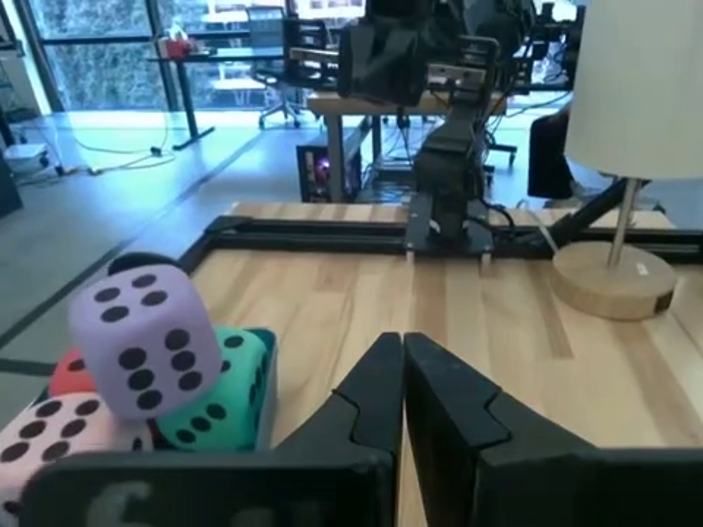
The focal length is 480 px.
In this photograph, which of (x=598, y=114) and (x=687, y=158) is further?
(x=598, y=114)

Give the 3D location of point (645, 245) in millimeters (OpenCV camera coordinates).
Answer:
(412, -26, 652)

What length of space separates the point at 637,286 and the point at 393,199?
2.143 meters

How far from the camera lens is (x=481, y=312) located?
1.849 feet

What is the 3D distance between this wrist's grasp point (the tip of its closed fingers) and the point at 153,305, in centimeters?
25.2

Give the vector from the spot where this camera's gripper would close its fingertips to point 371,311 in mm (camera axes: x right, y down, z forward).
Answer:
(11, 38, 471)

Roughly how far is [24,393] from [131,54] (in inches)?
157.99

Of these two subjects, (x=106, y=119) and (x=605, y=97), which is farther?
(x=106, y=119)

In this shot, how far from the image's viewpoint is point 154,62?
14.579 feet

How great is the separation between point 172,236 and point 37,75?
343.0cm

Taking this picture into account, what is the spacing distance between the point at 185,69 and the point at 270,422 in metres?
4.798

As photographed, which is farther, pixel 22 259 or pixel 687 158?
pixel 22 259

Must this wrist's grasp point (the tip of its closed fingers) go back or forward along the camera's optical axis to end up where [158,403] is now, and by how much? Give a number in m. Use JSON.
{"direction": "forward", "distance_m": 0.219}

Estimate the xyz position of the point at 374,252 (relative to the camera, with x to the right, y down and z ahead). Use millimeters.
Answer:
(34, -16, 707)

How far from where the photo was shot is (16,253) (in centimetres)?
271.0

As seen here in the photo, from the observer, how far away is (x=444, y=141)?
624 mm

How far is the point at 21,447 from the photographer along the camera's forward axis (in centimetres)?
31.7

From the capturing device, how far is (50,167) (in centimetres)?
400.9

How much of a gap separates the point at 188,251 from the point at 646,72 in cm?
60.4

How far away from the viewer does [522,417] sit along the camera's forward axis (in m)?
0.066

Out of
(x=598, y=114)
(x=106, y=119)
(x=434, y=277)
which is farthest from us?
(x=106, y=119)

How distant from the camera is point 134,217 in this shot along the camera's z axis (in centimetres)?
309.6

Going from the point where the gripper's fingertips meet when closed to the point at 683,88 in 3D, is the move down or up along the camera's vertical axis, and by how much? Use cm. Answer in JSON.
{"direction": "up", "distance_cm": 17.5}

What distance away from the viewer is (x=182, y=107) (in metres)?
4.852

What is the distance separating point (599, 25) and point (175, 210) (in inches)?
120.26

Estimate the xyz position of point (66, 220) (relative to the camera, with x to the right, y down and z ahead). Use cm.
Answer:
(-184.6, -27.9, 310.4)

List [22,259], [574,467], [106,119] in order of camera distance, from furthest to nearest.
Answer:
[106,119] → [22,259] → [574,467]
